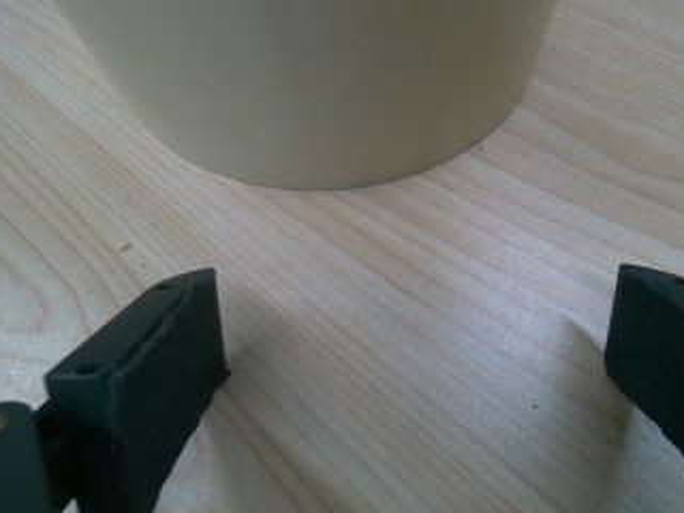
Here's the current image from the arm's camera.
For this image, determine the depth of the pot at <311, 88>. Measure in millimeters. 93
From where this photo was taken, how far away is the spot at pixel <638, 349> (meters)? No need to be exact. 0.08
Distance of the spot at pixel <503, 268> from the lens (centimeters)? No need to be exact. 11
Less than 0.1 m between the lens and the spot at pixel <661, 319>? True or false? true
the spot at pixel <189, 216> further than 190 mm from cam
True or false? false
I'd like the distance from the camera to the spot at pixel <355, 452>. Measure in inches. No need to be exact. 4
